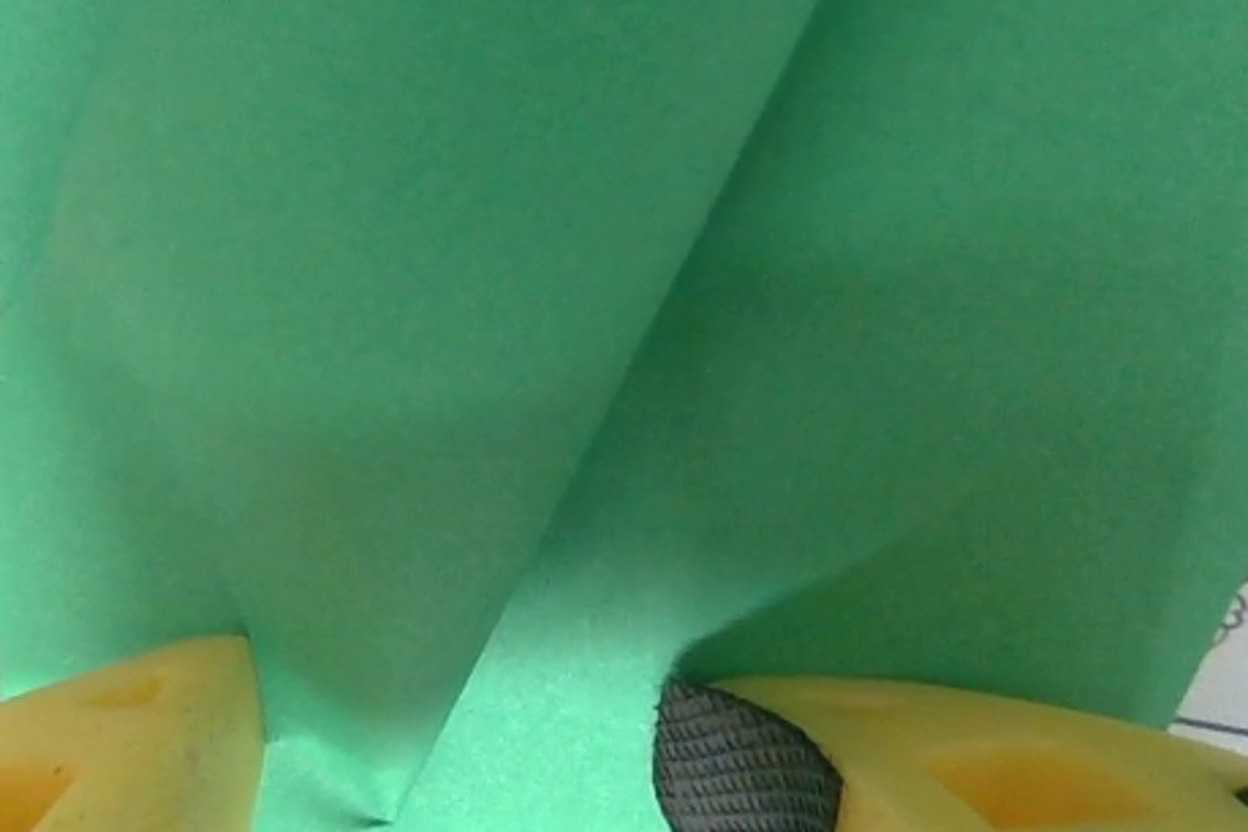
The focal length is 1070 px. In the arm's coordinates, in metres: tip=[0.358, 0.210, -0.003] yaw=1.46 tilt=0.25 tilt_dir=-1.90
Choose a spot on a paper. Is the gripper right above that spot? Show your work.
Paper: at (436, 112)
Going straight down, the gripper lands at: (510, 678)
Error right in the picture ~ -0.003 m
Error up in the picture ~ 0.052 m
Picture right, in the arm's axes = (cos(yaw), sin(yaw)) = (cos(1.46), sin(1.46)) = (0.111, 0.994)
Picture up, in the arm's axes = (-sin(yaw), cos(yaw)) = (-0.994, 0.111)
Move = error right * picture right + error up * picture up = -0.003 * (0.111, 0.994) + 0.052 * (-0.994, 0.111) = (-0.052, 0.003) m
New position = tip + move = (0.358, 0.210) + (-0.052, 0.003) = (0.306, 0.213) m
Distance to move = sqrt((-0.052)**2 + 0.003**2) = 0.052 m
Lined up (within 0.02 m)? 0.052 >= 0.02, so no
